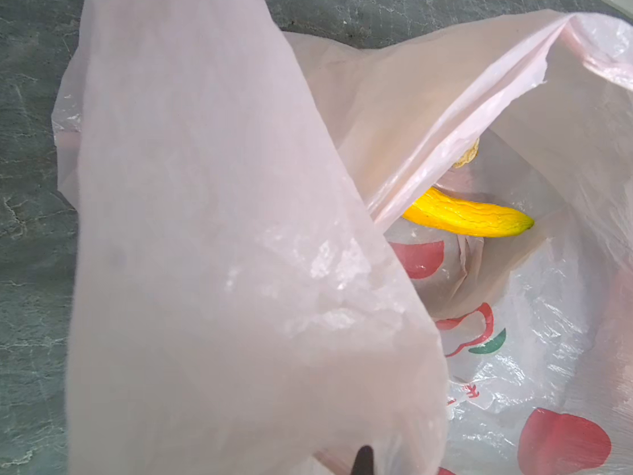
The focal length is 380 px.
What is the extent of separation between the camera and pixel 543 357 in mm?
249

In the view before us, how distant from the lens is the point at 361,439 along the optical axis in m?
0.136

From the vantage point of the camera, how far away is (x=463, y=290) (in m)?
0.311

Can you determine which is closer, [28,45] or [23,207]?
[23,207]

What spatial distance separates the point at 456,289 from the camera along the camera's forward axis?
1.043 feet

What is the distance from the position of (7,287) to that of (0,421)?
0.066 metres

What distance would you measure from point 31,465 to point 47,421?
0.020 m

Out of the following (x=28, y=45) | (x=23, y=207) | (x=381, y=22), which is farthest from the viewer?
(x=381, y=22)

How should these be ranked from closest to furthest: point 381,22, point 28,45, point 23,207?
point 23,207 → point 28,45 → point 381,22

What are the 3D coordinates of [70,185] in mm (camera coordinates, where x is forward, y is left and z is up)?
(263, 145, 29)

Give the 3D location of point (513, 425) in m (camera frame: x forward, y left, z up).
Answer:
(0.239, -0.136, -0.121)

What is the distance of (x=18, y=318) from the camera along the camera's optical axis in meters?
0.241

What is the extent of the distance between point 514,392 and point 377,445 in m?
0.208

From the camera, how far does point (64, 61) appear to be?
28.0 centimetres

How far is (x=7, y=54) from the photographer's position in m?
0.272

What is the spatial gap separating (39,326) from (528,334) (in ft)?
1.003

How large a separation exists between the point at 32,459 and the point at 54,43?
0.232 m

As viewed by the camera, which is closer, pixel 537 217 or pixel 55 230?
pixel 55 230

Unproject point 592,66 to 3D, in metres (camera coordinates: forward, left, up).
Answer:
(0.113, -0.090, 0.052)

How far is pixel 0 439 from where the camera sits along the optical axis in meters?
0.227

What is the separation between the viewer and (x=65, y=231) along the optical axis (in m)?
0.257
